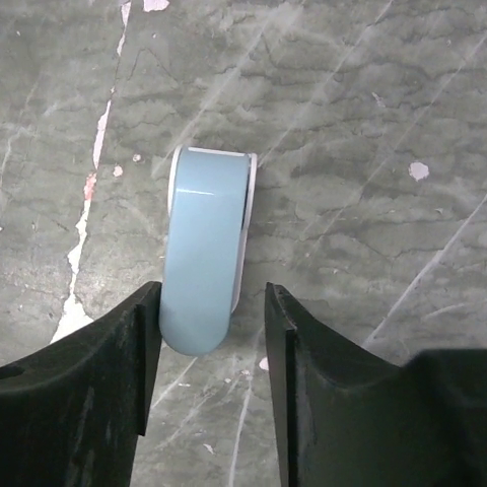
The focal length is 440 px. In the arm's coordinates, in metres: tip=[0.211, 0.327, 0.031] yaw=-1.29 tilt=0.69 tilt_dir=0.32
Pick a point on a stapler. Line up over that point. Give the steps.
Stapler: pixel (204, 233)
Spot straight below the gripper: (214, 296)
Error right in the image ≈ -0.002 m
Error up in the image ≈ 0.022 m
Image right, in the arm's axes = (cos(yaw), sin(yaw)) = (cos(-1.29), sin(-1.29)) = (0.277, -0.961)
Image up, in the arm's axes = (-sin(yaw), cos(yaw)) = (0.961, 0.277)
Move = error right · image right + error up · image up = -0.002 · (0.277, -0.961) + 0.022 · (0.961, 0.277) = (0.021, 0.008) m
Target = tip + move = (0.211, 0.327) + (0.021, 0.008) = (0.232, 0.335) m
Length of the move = √(0.021² + 0.008²) = 0.022 m
Lined up already (within 0.02 m)? 0.022 ≥ 0.02, so no
